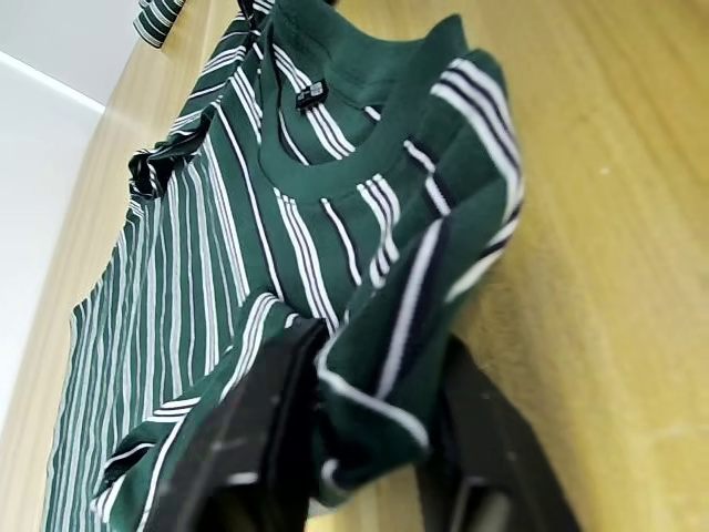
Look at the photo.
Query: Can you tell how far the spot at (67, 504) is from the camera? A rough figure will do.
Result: approx. 27cm
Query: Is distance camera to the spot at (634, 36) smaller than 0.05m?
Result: no
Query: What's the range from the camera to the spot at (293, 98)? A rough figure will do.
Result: approx. 18cm
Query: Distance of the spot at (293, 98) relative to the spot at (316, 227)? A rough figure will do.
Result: approx. 9cm
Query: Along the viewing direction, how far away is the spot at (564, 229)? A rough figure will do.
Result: approx. 10cm
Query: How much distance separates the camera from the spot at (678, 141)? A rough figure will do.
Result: approx. 9cm
